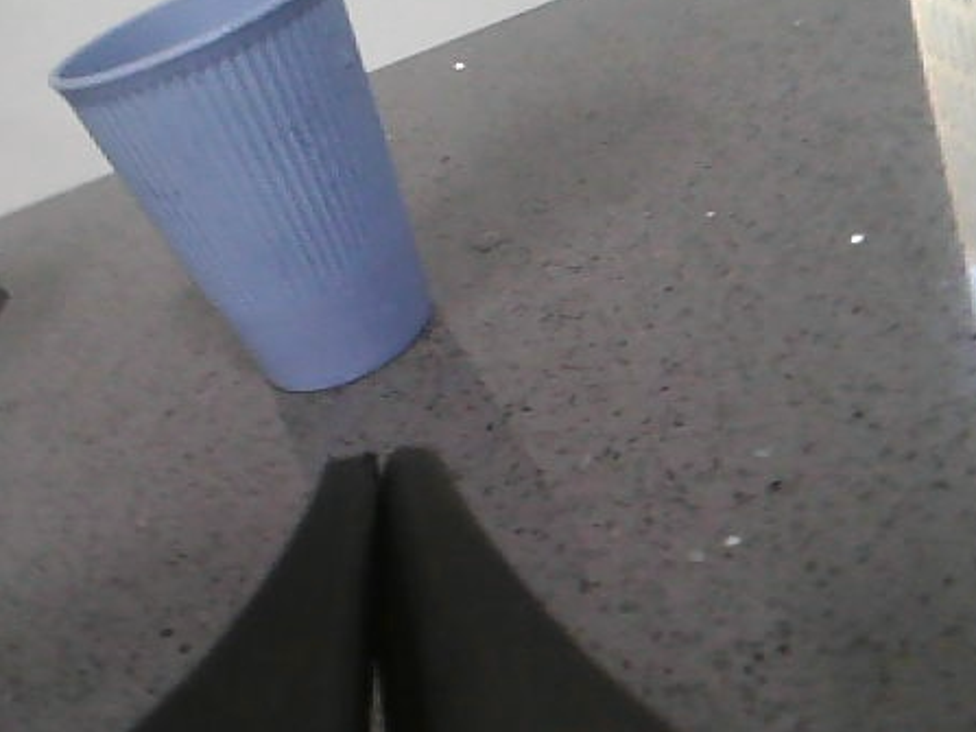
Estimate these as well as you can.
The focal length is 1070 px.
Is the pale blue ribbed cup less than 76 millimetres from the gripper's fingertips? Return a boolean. false
